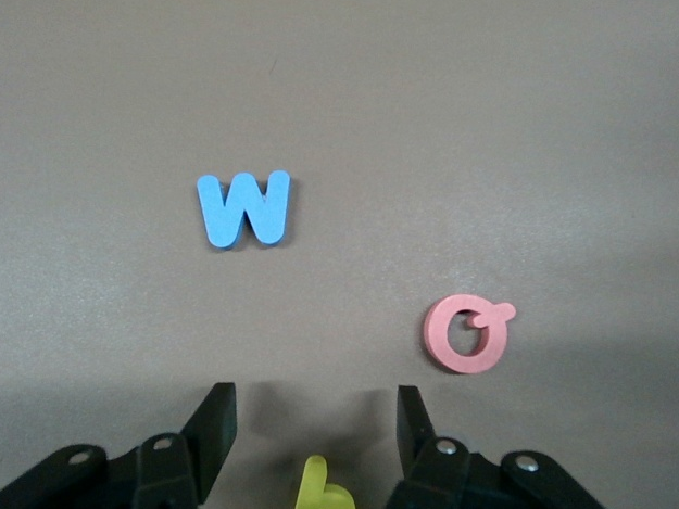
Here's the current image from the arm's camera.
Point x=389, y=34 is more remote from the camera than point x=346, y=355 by 3cm.
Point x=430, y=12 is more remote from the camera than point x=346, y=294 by 3cm.
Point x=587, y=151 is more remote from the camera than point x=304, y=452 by 3cm.
